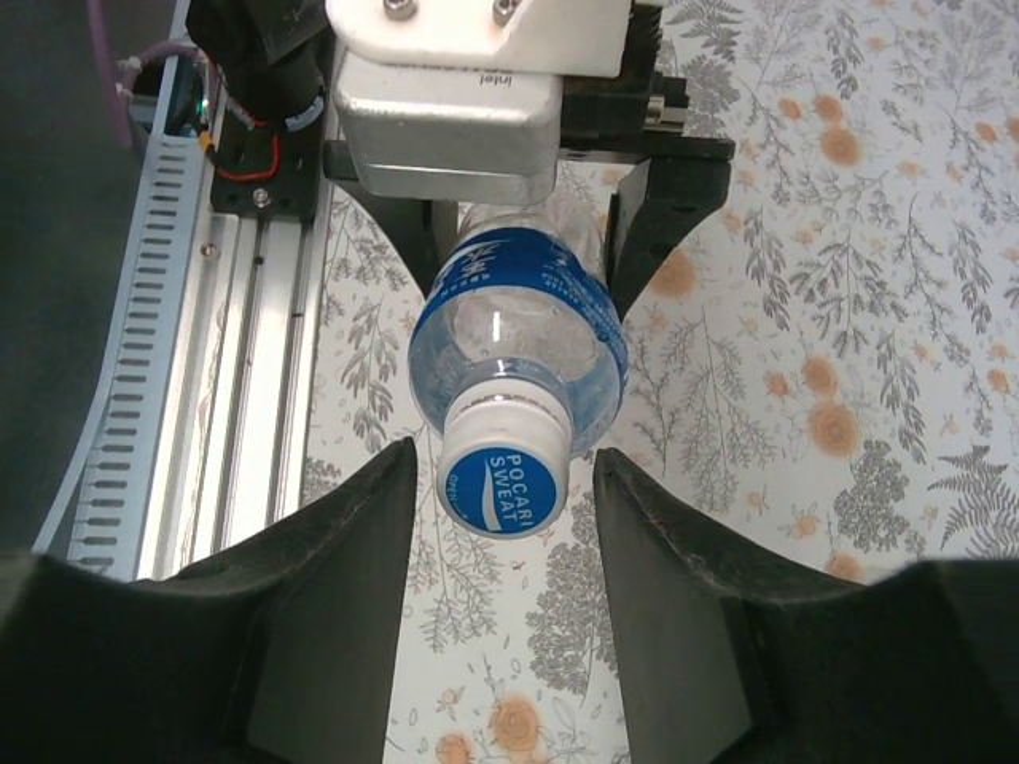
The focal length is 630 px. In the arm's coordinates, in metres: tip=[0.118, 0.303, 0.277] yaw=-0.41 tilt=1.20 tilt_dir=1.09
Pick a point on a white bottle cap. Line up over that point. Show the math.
White bottle cap: at (503, 460)
Where the gripper would land: (505, 459)
Offset right in the image ≈ -0.003 m
Offset up in the image ≈ -0.003 m
Image right, in the arm's axes = (cos(yaw), sin(yaw)) = (cos(-0.41), sin(-0.41)) = (0.917, -0.399)
Image up, in the arm's axes = (-sin(yaw), cos(yaw)) = (0.399, 0.917)
Move = offset right * image right + offset up * image up = -0.003 * (0.917, -0.399) + (-0.003) * (0.399, 0.917) = (-0.004, -0.002) m
New position = tip + move = (0.118, 0.303) + (-0.004, -0.002) = (0.114, 0.301) m
Length of the move = sqrt((-0.004)^2 + (-0.002)^2) = 0.004 m
Lined up before moving (within 0.02 m)? 0.004 < 0.02, so yes
